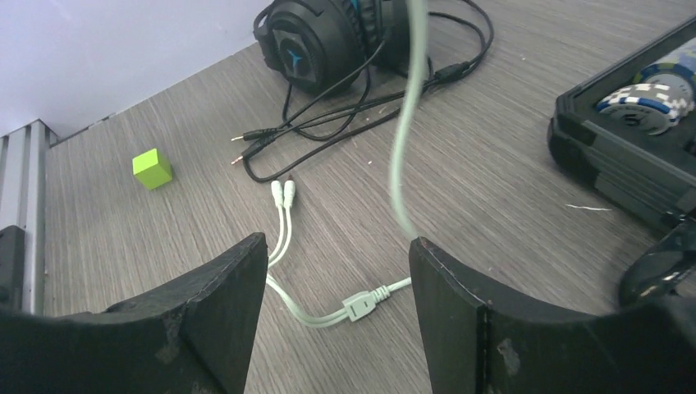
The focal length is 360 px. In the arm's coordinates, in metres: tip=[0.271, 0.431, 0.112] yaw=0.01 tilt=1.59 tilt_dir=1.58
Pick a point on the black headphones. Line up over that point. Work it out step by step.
Black headphones: pixel (318, 36)
Spot straight below the gripper: (368, 328)
Gap right in the picture ~ -0.019 m
Gap up in the picture ~ 0.215 m
Picture right, in the arm's axes = (cos(yaw), sin(yaw)) = (cos(0.01), sin(0.01)) = (1.000, 0.010)
Picture up, in the arm's axes = (-sin(yaw), cos(yaw)) = (-0.010, 1.000)
Move = gap right * picture right + gap up * picture up = -0.019 * (1.000, 0.010) + 0.215 * (-0.010, 1.000) = (-0.021, 0.215) m
Target = tip + move = (0.271, 0.431) + (-0.021, 0.215) = (0.250, 0.646) m
Length of the move = sqrt((-0.021)**2 + 0.215**2) = 0.216 m
Lined up to begin with (within 0.02 m)? 0.216 >= 0.02, so no
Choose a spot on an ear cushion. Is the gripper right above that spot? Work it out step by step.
Ear cushion: pixel (368, 16)
Spot straight below the gripper: (368, 328)
Gap right in the picture ~ 0.025 m
Gap up in the picture ~ 0.238 m
Picture right, in the arm's axes = (cos(yaw), sin(yaw)) = (cos(0.01), sin(0.01)) = (1.000, 0.010)
Picture up, in the arm's axes = (-sin(yaw), cos(yaw)) = (-0.010, 1.000)
Move = gap right * picture right + gap up * picture up = 0.025 * (1.000, 0.010) + 0.238 * (-0.010, 1.000) = (0.023, 0.238) m
Target = tip + move = (0.271, 0.431) + (0.023, 0.238) = (0.294, 0.669) m
Length of the move = sqrt(0.023**2 + 0.238**2) = 0.239 m
Lined up (within 0.02 m)? 0.239 >= 0.02, so no
